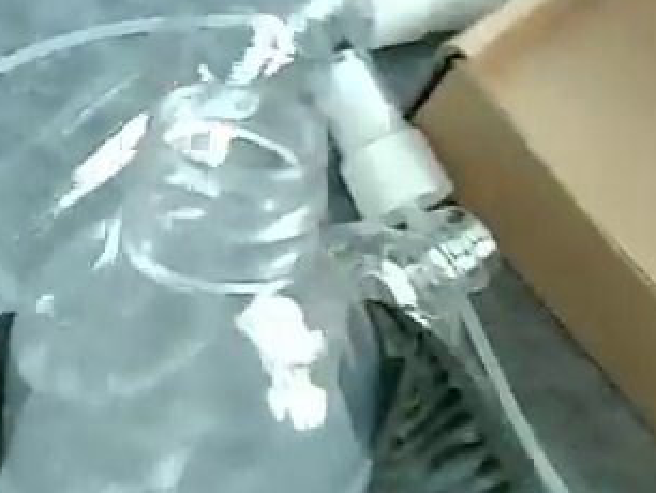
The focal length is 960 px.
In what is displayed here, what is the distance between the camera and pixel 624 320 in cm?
22.2

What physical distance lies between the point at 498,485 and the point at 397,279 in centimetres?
10.9

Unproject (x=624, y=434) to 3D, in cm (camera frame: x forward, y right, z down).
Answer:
(24.0, 6.8, 4.3)

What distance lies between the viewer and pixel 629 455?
0.24 meters

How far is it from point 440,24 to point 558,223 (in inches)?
2.58

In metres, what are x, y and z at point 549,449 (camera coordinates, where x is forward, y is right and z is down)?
(0.234, 0.050, 0.045)

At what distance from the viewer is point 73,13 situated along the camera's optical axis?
0.779ft

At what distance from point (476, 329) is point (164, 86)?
0.10 meters

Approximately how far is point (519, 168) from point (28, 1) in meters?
0.13

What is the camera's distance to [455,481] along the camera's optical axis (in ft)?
0.32

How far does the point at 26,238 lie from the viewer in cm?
21.6

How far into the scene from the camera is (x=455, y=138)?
8.96 inches

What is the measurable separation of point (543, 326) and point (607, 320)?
0.02 m

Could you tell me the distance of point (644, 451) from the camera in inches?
9.43

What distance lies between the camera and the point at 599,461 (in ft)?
0.77

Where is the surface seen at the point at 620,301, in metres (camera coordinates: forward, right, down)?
(0.219, 0.062, 0.011)

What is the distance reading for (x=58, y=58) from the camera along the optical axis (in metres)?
0.23

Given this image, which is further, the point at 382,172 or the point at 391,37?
the point at 391,37

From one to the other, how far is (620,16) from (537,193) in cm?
9.1
